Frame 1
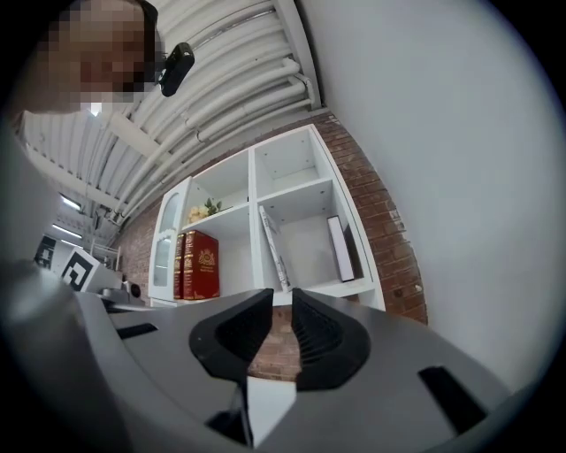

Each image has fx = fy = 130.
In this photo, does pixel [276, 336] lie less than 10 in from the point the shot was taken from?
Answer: no
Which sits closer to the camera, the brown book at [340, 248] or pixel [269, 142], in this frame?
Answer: the brown book at [340, 248]
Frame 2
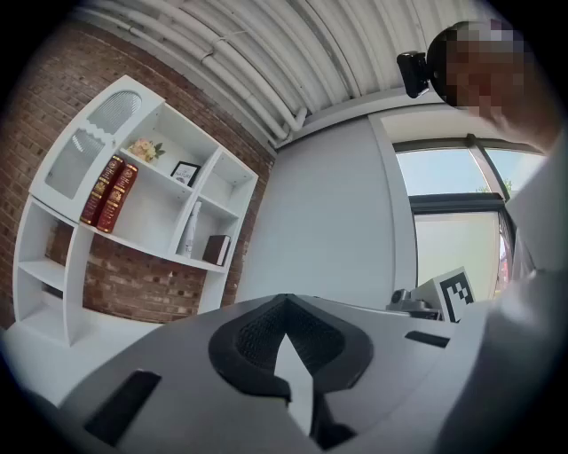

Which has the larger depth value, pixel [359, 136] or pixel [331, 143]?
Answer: pixel [331, 143]
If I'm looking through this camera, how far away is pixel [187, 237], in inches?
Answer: 21.4 in
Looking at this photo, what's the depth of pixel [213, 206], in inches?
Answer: 25.9 in
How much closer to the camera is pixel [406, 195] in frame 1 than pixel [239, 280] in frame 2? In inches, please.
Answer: 23.4 in
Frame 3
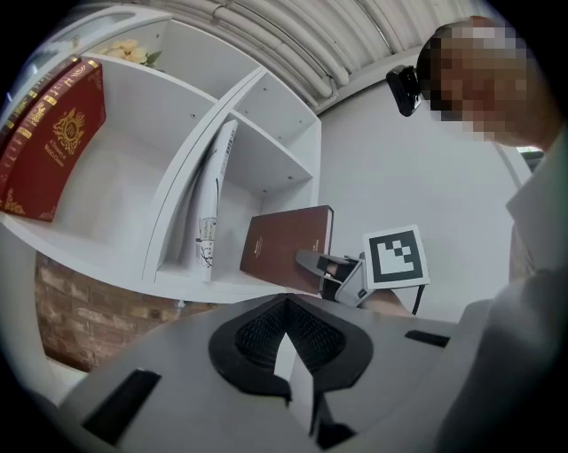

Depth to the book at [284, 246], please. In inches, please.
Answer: 10.7 in
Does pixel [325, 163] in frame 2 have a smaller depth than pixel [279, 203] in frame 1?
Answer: no
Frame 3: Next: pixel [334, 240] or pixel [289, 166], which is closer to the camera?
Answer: pixel [289, 166]
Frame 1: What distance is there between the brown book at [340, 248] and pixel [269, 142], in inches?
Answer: 21.1 in
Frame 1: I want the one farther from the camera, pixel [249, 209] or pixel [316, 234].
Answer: pixel [316, 234]
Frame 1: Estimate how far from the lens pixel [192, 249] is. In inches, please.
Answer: 17.9 in
